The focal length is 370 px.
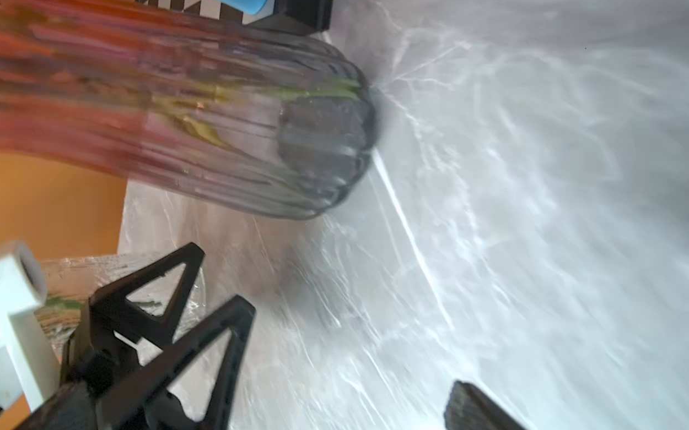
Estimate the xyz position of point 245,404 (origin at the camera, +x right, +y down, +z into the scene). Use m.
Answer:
(-0.081, 0.141, 0.294)

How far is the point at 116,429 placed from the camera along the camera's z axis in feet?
0.471

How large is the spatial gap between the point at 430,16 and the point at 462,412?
0.576 ft

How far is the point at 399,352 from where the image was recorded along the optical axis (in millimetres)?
210

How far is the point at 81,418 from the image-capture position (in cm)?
8.4

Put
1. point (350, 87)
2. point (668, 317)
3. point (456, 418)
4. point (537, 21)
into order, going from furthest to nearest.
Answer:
point (350, 87)
point (537, 21)
point (668, 317)
point (456, 418)

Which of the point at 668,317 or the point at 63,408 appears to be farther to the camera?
the point at 668,317

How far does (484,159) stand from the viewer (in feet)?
0.607

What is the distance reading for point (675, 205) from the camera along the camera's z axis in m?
0.147

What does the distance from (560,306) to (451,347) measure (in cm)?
4.9

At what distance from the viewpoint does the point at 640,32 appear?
153 mm

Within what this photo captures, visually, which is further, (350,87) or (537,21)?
(350,87)

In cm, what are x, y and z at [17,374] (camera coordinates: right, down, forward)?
(-15.2, 7.0, 14.9)

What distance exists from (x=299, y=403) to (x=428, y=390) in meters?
0.098

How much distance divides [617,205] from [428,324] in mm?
89

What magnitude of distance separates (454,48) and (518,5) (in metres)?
0.029

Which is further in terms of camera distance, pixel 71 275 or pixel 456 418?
pixel 71 275

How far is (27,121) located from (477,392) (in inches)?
5.84

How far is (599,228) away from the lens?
159 mm

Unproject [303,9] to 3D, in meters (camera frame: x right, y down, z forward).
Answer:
(-0.028, -0.126, 0.236)

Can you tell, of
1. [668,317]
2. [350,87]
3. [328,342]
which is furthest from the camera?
[328,342]

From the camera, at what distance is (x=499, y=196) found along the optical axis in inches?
7.11

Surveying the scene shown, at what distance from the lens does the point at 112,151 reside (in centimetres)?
12.7
